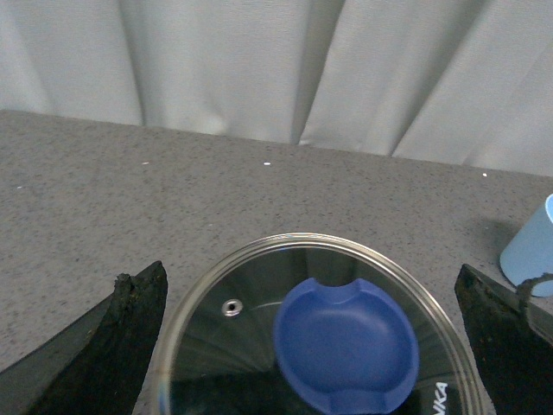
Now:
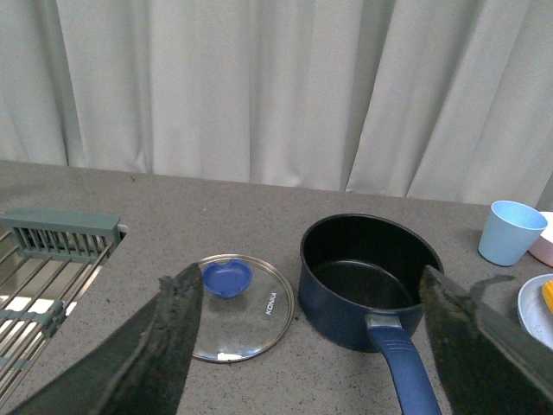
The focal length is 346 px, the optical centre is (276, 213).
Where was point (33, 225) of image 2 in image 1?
out of view
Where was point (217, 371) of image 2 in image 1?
out of view
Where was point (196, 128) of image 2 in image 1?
[14, 19]
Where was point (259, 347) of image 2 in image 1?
out of view
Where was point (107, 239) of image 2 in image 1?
out of view
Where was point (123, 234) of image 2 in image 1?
out of view
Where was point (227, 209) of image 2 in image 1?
[87, 182]
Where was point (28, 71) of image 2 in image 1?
out of view
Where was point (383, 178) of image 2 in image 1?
[360, 127]
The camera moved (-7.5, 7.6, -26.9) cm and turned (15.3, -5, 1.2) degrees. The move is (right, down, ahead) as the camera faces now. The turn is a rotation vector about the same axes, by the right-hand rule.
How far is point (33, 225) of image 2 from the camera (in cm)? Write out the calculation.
Same point in image 1: out of view, so can't triangulate
Depth by eye ≈ 58.3 cm
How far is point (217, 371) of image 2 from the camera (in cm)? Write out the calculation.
Same point in image 1: out of view, so can't triangulate
Depth by eye ≈ 37.5 cm
